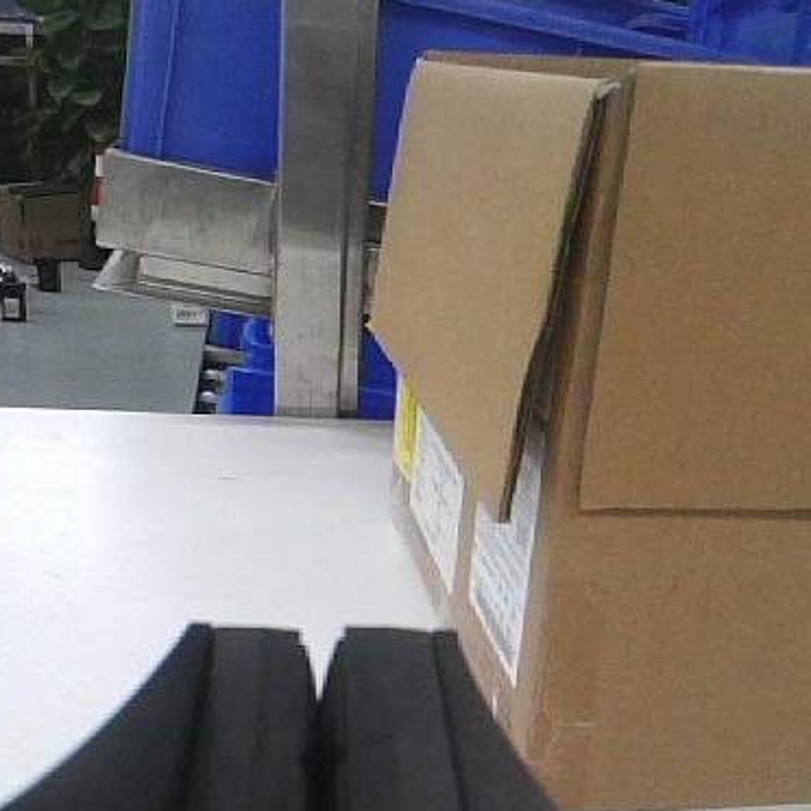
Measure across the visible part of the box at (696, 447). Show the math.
True size ≈ 23.1 cm
Endpoints: (696, 66), (696, 805)
Size in the image = 805 − 66 = 739 px
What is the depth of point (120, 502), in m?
0.575
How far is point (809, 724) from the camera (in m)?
0.355
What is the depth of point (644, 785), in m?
0.354
